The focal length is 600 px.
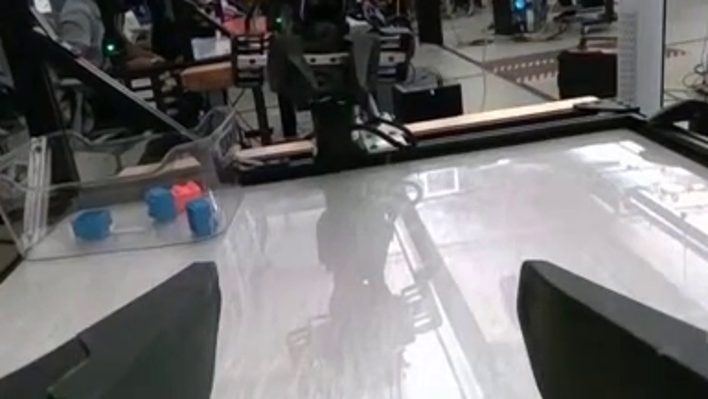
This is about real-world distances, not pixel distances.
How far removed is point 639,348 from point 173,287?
6.5 cm

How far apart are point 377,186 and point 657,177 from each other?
281 millimetres

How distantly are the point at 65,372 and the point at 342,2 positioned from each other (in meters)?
0.560

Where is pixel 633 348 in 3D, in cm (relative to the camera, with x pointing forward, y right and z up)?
(7.6, 3.4, -1.8)

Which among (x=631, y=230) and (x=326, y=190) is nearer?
(x=631, y=230)

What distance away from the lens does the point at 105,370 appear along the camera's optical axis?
0.066 metres

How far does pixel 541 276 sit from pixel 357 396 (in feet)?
0.920

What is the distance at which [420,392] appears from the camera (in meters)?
0.357

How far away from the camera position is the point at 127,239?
0.629m

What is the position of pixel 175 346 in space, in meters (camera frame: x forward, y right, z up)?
(0.082, -0.025, -0.020)

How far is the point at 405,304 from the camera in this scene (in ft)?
1.466

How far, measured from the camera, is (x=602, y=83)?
302.9cm

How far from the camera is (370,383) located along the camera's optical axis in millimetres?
369

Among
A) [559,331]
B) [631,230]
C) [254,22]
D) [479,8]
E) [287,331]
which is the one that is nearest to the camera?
[559,331]

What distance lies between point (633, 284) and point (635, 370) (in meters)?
0.396

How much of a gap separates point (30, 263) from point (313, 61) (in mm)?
361

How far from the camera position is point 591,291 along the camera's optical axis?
0.306 feet

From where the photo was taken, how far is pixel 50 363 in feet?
0.219

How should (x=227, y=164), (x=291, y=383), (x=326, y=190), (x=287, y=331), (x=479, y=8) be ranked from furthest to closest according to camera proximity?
(x=479, y=8) > (x=227, y=164) > (x=326, y=190) > (x=287, y=331) > (x=291, y=383)

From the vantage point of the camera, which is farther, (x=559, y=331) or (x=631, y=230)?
(x=631, y=230)

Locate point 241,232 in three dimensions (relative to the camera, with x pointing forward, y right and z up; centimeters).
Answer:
(61.1, -11.6, -3.4)

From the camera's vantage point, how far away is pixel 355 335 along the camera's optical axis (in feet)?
1.374

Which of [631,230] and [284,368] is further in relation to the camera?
[631,230]
